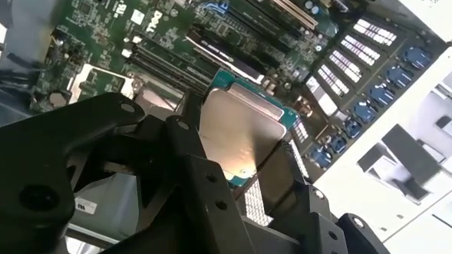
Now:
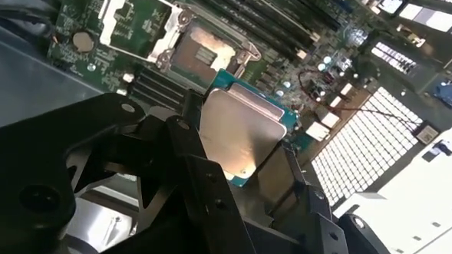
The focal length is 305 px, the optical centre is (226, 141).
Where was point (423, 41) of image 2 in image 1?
[312, 111]
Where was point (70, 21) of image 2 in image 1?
[47, 84]
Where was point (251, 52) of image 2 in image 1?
hidden
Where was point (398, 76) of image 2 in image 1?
[295, 137]
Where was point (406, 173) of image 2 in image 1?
hidden
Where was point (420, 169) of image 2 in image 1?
hidden
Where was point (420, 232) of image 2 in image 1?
hidden
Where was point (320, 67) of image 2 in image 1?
hidden
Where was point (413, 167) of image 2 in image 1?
hidden
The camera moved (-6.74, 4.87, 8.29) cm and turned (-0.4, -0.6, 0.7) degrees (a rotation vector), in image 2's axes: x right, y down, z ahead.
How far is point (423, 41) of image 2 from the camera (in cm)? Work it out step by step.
Match in image 1: (312, 111)
Lens distortion: small
Corrected for the turn = (312, 111) rotated by (0.4, 0.6, -0.7) degrees = (315, 108)
Shift in x = 315 - 423 = -108 px
Pixels from centre = 315 - 226 = 89 px
Depth = (focal length * move right - pixels from centre * move ahead) / shift = (305 * (-6.74) - 89 * 8.29) / (-108) = (-2055.7 - 737.81) / (-108) = -2793.51 / (-108) = 25.9 cm
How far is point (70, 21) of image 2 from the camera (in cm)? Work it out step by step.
Match in image 1: (47, 84)
Lens distortion: small
Corrected for the turn = (47, 84) rotated by (0.4, 0.6, -0.7) degrees = (50, 84)
Shift in y = 84 - 21 = 63 px
Pixels from centre = 84 - 141 = -57 px
Depth = (focal length * move down - pixels from centre * move ahead) / shift = (305 * 4.87 - (-57) * 8.29) / 63 = (1485.35 - (-472.53)) / 63 = 1957.88 / 63 = 31.1 cm
